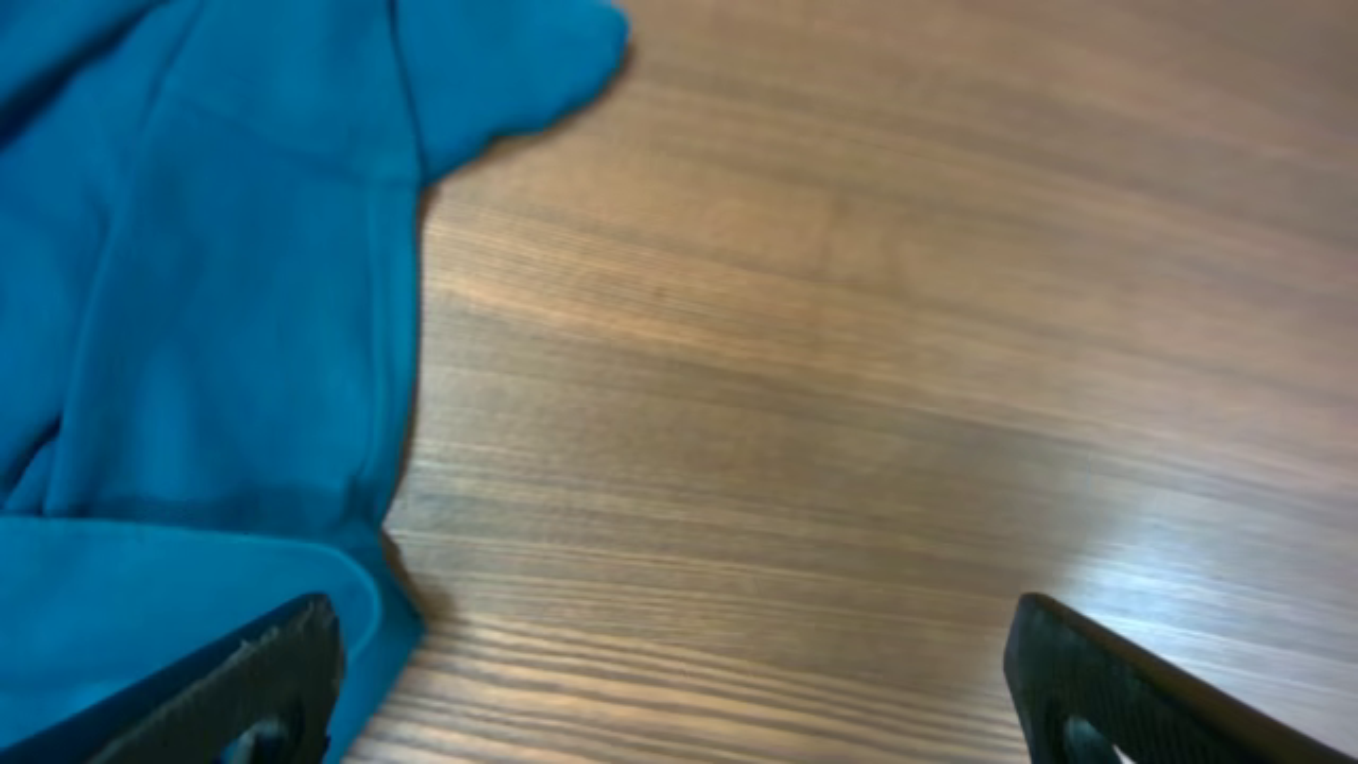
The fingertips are 18cm off the table.
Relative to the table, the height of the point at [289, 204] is 2cm.
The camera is 28cm above the table.
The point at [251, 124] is 3cm above the table.
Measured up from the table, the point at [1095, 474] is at 0cm.
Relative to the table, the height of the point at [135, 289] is 3cm.
